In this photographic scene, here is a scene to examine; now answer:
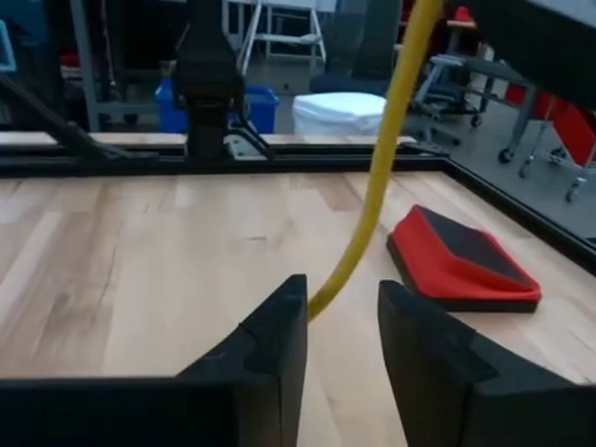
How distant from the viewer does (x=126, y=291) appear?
32.5 cm

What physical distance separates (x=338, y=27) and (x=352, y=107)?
153.6 cm

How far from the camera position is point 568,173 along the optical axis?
3141 millimetres

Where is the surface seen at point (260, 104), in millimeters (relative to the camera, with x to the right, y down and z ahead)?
(-173, -544, 1853)

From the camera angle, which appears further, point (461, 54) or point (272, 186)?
point (461, 54)

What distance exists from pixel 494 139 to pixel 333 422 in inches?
162.69

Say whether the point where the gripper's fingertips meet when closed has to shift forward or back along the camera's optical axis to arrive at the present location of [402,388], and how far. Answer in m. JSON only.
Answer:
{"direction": "back", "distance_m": 0.024}

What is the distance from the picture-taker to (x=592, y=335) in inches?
12.57

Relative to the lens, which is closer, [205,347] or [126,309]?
[205,347]

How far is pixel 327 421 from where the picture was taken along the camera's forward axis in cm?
23.5

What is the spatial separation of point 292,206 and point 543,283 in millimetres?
276

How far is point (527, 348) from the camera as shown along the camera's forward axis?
11.83 inches

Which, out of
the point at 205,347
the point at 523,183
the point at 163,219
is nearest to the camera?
the point at 205,347

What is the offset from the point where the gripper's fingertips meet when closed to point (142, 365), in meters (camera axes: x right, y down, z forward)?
(-0.114, 0.073, 0.152)

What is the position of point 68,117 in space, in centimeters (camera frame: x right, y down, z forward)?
(-128.2, -59.4, 227.1)

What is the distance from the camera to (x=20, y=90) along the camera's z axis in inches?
17.87

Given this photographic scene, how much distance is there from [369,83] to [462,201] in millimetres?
2435

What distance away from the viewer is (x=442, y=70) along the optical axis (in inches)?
132.86

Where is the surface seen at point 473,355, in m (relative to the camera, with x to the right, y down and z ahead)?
(0.029, 0.022, 0.065)

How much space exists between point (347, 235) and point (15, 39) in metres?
2.22

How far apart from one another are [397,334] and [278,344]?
1.24 inches

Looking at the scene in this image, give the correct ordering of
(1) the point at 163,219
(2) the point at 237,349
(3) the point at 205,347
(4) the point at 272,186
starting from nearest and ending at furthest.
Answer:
(2) the point at 237,349 → (3) the point at 205,347 → (1) the point at 163,219 → (4) the point at 272,186

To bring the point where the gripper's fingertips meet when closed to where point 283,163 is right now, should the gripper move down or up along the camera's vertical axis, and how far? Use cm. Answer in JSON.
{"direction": "up", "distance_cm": 10.4}

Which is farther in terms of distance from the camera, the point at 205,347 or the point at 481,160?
the point at 481,160

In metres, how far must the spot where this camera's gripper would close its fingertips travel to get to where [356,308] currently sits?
0.23

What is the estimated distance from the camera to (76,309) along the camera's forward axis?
301mm

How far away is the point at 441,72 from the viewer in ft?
11.26
